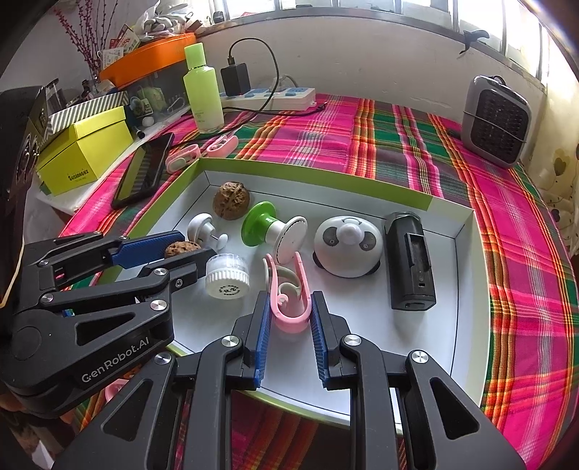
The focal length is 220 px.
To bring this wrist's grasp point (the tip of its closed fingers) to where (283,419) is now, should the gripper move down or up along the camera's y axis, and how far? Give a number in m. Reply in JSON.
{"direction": "down", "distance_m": 0.059}

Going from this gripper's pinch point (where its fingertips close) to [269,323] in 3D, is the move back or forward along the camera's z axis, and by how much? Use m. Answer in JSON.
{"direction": "back", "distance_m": 0.028}

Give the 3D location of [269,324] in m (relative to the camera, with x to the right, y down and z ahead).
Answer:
(-0.009, 0.039, 0.101)

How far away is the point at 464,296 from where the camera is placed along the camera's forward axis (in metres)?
0.109

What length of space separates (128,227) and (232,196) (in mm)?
136

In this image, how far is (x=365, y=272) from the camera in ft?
0.439

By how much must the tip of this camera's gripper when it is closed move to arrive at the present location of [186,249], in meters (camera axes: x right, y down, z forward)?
(-0.068, -0.032, 0.006)

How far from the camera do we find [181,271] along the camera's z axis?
110mm

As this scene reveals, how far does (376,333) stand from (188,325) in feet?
0.387

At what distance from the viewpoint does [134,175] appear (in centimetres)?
24.3

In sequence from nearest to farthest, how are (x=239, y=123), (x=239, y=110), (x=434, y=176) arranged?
(x=434, y=176) < (x=239, y=123) < (x=239, y=110)

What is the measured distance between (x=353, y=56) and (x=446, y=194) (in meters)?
0.409

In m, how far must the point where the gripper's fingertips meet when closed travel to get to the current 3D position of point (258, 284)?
0.026

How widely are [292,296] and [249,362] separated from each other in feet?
0.180

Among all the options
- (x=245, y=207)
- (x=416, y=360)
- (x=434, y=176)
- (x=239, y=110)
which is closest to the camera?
(x=416, y=360)

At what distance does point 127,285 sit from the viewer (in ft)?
0.257

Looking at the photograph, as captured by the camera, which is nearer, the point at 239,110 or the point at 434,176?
the point at 434,176

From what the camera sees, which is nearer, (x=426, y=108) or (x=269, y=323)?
(x=269, y=323)

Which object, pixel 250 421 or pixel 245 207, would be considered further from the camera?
pixel 245 207

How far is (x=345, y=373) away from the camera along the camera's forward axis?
0.065m

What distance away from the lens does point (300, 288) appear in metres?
0.122

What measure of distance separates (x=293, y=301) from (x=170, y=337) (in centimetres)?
6.8

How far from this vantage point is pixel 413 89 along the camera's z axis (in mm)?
358

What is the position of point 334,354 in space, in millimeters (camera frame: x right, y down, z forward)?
(17, 41, 72)

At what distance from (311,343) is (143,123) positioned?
23.63 inches

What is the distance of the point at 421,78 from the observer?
329mm

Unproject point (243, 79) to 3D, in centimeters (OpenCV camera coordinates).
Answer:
(-8.6, -31.7, 34.2)
